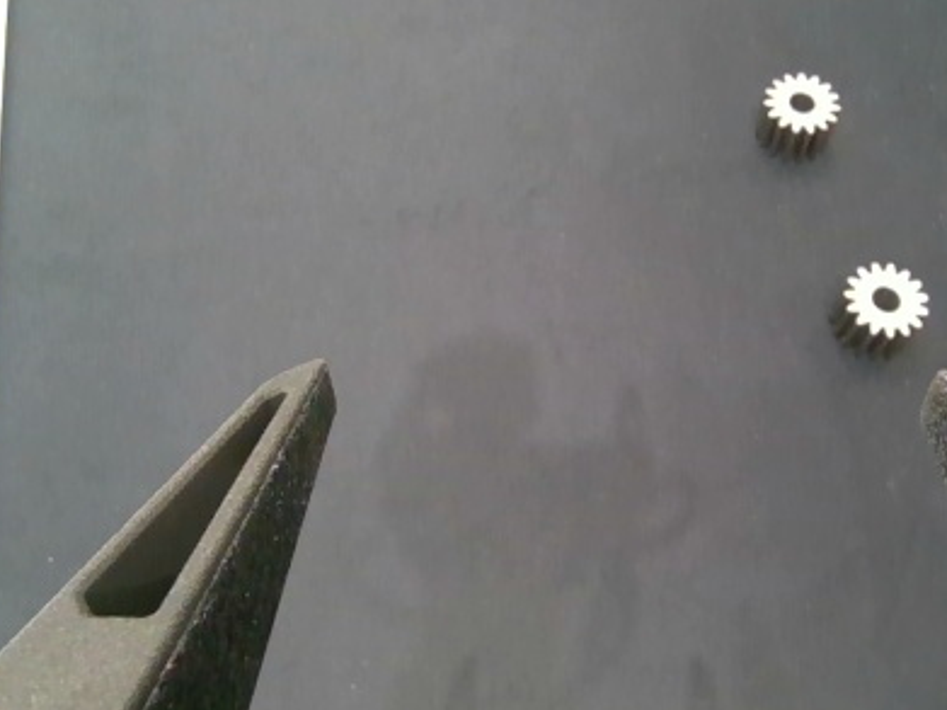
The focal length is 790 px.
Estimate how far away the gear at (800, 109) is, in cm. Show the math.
Actual size ≈ 4.7 cm
Opposite edges: (787, 157), (810, 75)
Size in pixels = sqrt((810 - 787)^2 + (157 - 75)^2) = 85 px
Distance from the camera = focal length * actual size / size in pixels = 790 * 4.7 / 85 = 43.7 cm
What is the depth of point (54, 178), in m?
0.45
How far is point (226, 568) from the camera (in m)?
0.08
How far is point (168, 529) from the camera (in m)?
0.09
